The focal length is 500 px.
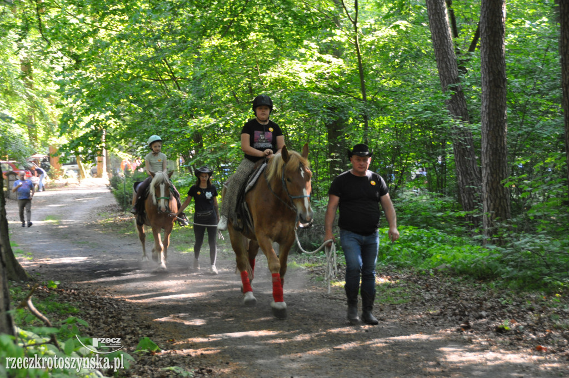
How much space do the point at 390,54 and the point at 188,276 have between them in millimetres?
8531

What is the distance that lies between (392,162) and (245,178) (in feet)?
23.0

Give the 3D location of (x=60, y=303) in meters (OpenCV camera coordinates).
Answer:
(-3.12, 1.59, 6.93)

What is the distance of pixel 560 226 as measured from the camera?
8461mm

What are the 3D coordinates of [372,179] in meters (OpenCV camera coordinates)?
(1.17, -0.13, 6.64)

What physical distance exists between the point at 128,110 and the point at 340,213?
10.7 meters

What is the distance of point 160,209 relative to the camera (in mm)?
10938

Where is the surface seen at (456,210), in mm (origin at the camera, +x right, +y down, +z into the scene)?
(4577, 569, 13242)

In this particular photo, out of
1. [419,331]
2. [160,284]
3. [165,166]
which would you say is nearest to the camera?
[419,331]

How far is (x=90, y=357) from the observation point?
4.04 metres

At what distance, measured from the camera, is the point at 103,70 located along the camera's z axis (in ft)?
49.8

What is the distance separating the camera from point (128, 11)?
47.9 feet

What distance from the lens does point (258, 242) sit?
301 inches

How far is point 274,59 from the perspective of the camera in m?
12.8

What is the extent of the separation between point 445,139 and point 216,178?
6.54 metres

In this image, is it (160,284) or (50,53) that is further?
(50,53)

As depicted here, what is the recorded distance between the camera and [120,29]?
58.4 feet

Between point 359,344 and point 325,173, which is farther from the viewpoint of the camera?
point 325,173

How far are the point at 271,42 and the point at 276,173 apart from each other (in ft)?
28.6

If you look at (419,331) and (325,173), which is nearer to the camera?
(419,331)

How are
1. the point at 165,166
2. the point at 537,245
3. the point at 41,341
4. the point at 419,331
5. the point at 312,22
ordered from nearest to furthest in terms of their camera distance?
1. the point at 41,341
2. the point at 419,331
3. the point at 537,245
4. the point at 165,166
5. the point at 312,22

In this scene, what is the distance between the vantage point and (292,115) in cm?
1234

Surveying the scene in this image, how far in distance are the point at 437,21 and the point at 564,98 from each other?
258 inches
